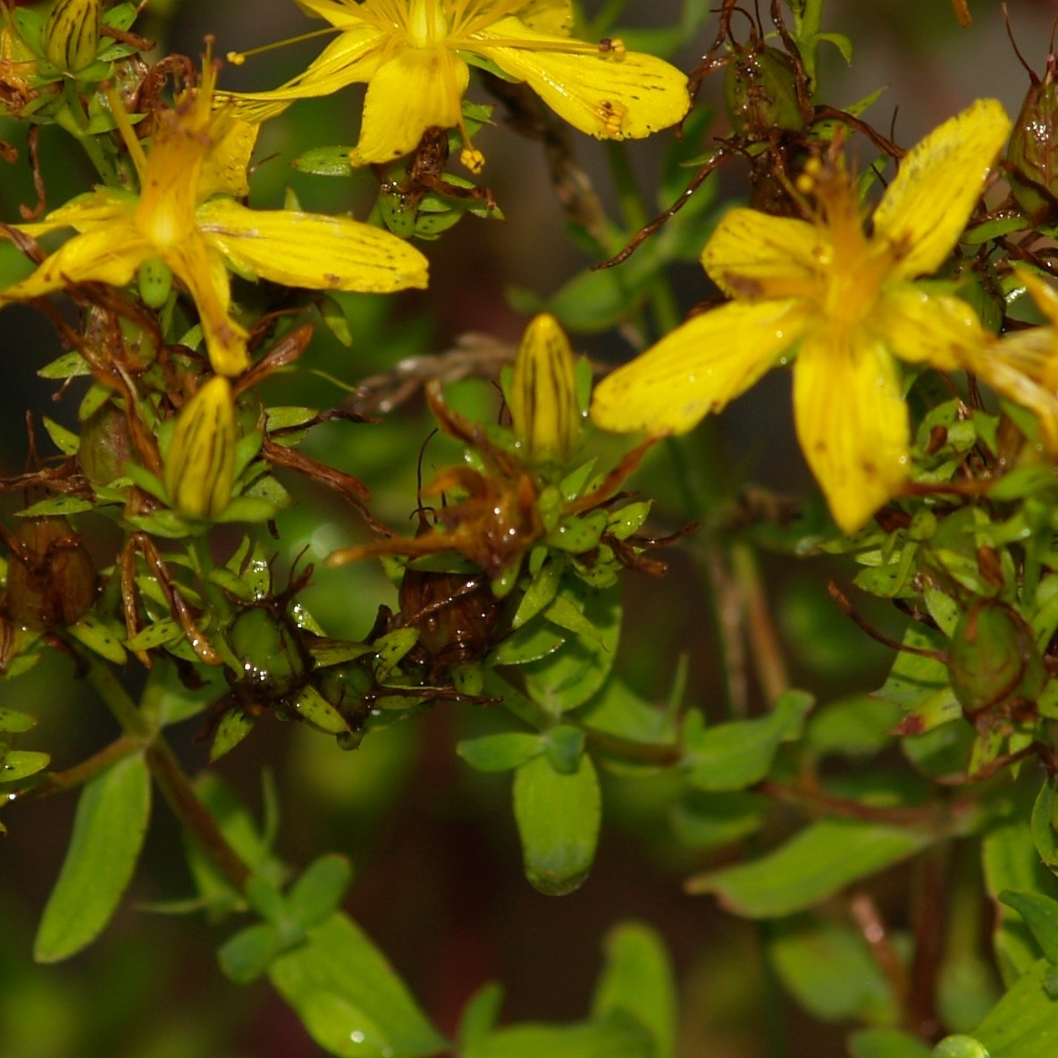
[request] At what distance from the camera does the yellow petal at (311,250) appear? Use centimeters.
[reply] about 14.2 cm
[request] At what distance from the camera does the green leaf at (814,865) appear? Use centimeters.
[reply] about 16.0 cm
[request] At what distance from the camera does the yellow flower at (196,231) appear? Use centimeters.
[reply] about 14.1 cm
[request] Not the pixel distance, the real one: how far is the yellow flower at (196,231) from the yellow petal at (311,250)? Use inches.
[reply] about 0.2 in
